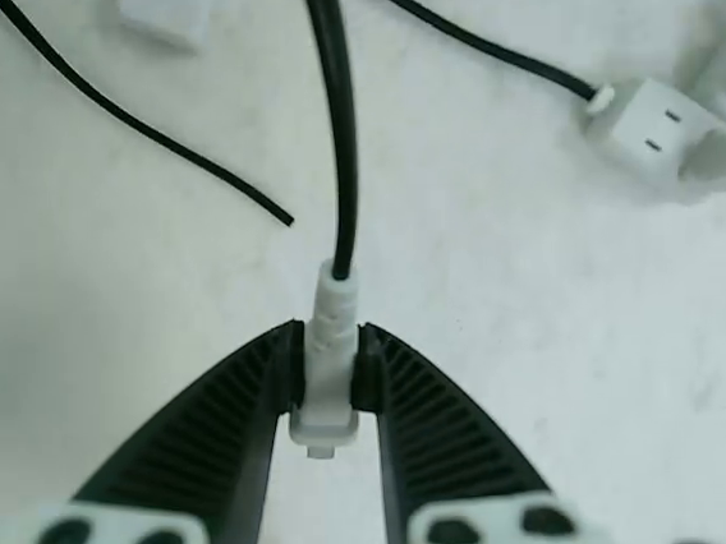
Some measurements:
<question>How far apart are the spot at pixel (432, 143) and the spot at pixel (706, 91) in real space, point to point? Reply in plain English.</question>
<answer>The distance of the spot at pixel (432, 143) from the spot at pixel (706, 91) is about 100mm.</answer>
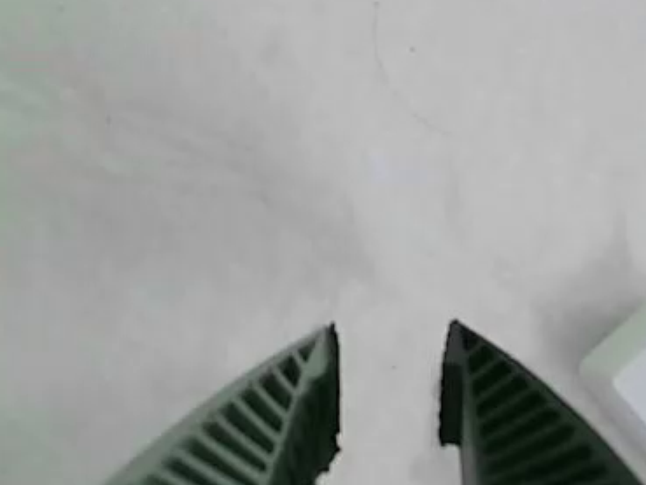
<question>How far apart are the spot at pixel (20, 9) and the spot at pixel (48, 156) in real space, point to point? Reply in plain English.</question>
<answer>The distance of the spot at pixel (20, 9) from the spot at pixel (48, 156) is about 32mm.</answer>
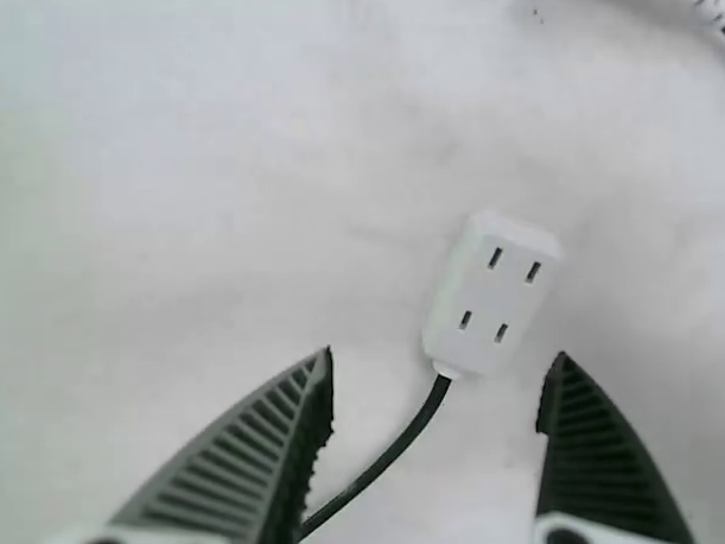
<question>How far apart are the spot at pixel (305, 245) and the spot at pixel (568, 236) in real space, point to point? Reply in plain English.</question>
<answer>The distance of the spot at pixel (305, 245) from the spot at pixel (568, 236) is about 79mm.</answer>
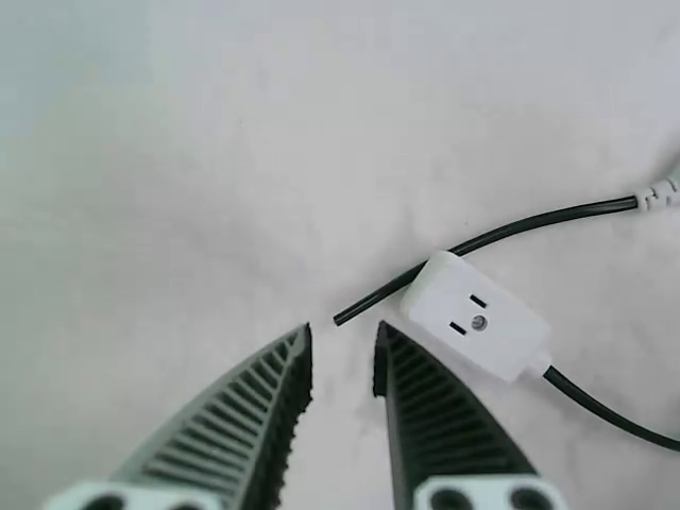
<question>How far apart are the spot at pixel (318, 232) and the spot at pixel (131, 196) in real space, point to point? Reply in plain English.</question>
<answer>The distance of the spot at pixel (318, 232) from the spot at pixel (131, 196) is about 71mm.</answer>
